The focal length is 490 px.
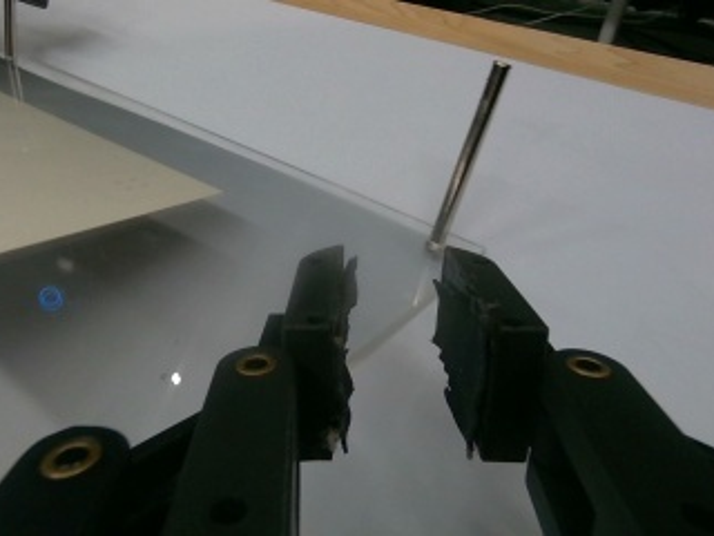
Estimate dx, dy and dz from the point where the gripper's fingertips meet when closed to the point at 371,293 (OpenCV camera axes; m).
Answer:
(-0.001, 0.001, 0.067)

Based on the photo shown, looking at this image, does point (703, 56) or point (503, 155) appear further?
point (703, 56)

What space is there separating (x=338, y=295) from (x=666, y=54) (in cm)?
187.1

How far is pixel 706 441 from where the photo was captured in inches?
5.61

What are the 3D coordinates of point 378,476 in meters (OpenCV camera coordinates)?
(0.006, 0.059, 0.137)

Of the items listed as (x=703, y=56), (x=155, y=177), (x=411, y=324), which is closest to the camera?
(x=411, y=324)

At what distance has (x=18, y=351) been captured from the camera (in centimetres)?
16.8

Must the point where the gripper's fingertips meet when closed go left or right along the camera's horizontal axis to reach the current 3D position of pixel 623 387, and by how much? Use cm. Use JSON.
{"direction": "right", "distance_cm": 3.0}

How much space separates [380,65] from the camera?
29.4cm

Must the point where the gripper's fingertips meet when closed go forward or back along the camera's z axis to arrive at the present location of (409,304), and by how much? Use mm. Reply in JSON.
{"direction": "forward", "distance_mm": 64}

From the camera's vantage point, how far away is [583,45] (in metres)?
0.34

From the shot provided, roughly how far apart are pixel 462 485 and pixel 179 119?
0.754 ft

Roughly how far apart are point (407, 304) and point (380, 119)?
120 mm

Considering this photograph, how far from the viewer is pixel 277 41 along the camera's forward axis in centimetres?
32.3

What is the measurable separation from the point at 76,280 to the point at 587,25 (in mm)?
1961

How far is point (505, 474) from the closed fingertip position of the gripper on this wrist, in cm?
6.6

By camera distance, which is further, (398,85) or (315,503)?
(398,85)

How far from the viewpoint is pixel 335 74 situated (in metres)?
0.29

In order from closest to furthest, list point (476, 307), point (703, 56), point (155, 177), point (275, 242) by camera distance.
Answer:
point (476, 307)
point (275, 242)
point (155, 177)
point (703, 56)

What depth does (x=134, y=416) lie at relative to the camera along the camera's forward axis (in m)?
0.15

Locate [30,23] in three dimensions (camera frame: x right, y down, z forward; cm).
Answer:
(-25.2, -18.8, 36.3)

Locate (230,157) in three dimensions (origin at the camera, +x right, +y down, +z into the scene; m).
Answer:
(-0.062, -0.055, 0.238)

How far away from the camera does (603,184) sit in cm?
21.6

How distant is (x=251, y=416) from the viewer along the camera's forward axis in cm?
6.0

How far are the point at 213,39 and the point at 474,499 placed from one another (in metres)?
0.32

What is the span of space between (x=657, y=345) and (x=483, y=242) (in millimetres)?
69

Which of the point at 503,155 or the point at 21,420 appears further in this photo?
the point at 503,155
